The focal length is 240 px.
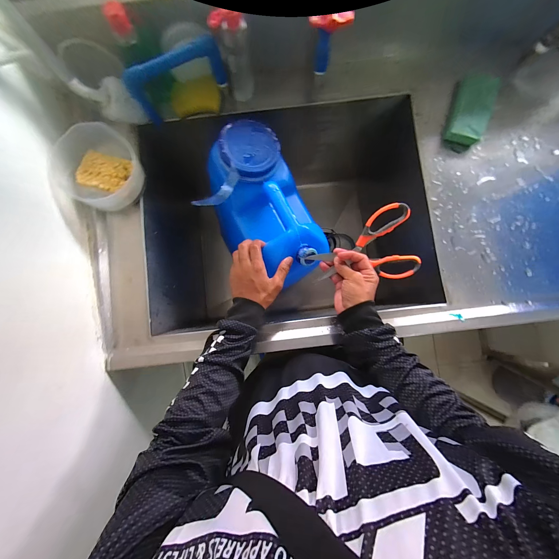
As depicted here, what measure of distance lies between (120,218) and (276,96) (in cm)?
43.8

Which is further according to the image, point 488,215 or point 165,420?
point 488,215

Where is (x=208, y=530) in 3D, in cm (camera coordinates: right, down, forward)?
(-5.0, 17.6, 17.1)

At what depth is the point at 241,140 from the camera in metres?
0.477

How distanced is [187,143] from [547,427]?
1571 mm

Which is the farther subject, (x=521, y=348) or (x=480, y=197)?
(x=521, y=348)

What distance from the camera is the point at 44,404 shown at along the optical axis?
34.1 cm

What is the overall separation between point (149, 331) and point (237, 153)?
39.3cm

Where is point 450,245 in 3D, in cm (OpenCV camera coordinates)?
(35.4, -7.0, 50.2)

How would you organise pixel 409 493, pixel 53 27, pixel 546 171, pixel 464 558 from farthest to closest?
pixel 546 171 → pixel 53 27 → pixel 409 493 → pixel 464 558

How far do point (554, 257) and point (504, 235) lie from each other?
0.366 feet

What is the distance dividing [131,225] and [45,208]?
0.135 meters

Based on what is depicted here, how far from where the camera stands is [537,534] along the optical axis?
0.450 feet

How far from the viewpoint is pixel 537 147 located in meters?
0.513

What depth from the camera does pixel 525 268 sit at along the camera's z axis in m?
0.498

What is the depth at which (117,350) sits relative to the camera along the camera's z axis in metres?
0.485

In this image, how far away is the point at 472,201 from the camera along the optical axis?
0.511 metres

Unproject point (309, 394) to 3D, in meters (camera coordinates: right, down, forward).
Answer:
(0.039, 0.150, 0.315)

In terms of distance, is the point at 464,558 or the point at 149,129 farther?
the point at 149,129

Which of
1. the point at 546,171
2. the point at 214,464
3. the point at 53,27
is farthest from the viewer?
the point at 546,171

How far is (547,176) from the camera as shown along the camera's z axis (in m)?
0.512

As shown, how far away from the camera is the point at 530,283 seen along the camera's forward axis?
1.622 feet

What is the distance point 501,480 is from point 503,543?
48 millimetres
